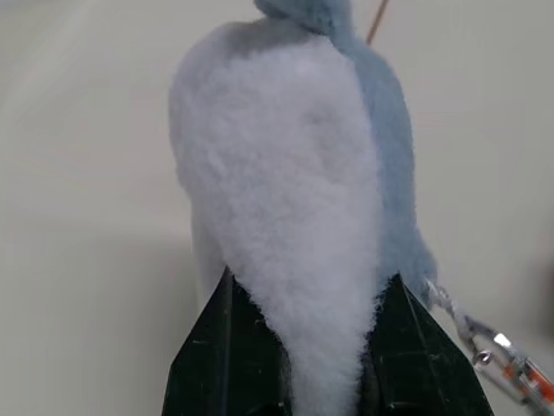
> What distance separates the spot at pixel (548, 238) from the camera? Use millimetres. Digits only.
139
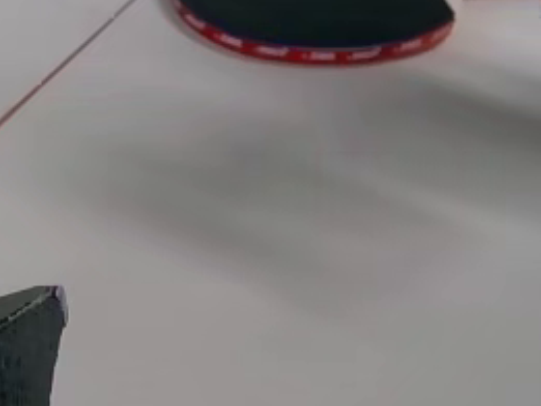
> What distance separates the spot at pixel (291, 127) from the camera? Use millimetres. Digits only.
381
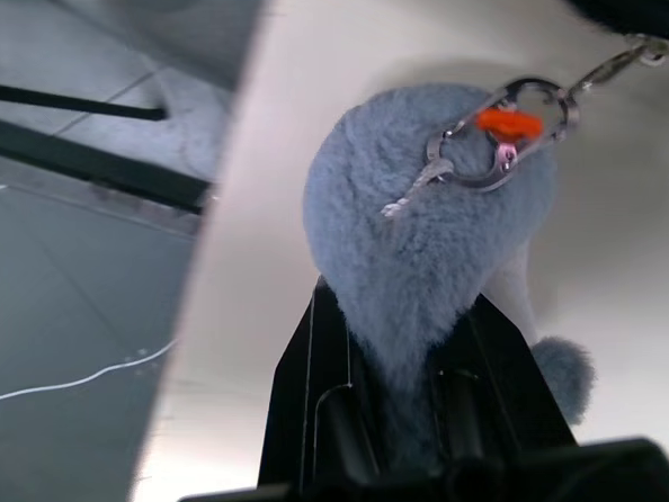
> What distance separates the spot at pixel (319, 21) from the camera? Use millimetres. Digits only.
102
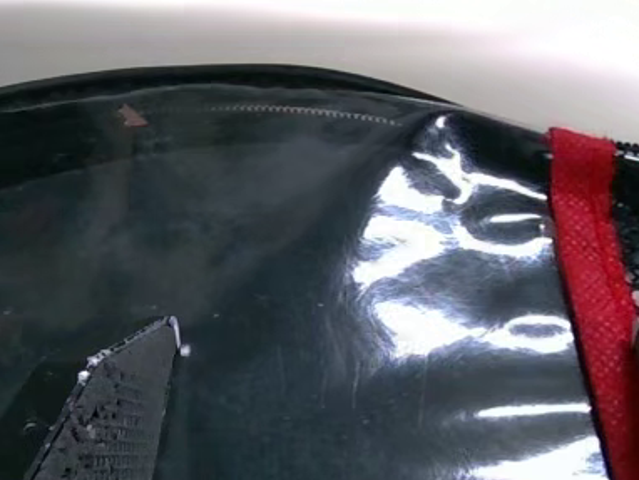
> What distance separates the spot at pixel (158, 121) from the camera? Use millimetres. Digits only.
134
